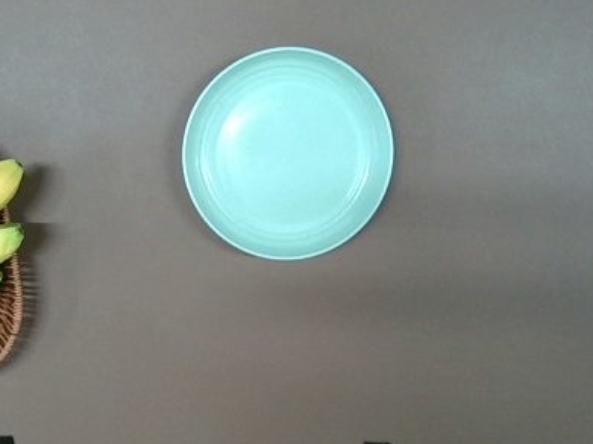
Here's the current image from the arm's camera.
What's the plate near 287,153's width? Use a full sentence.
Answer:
The plate near 287,153 is approximately 20.1 centimetres in width.
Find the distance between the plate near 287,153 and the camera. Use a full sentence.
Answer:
The estimated depth of the plate near 287,153 from the camera is 57.0 centimetres.
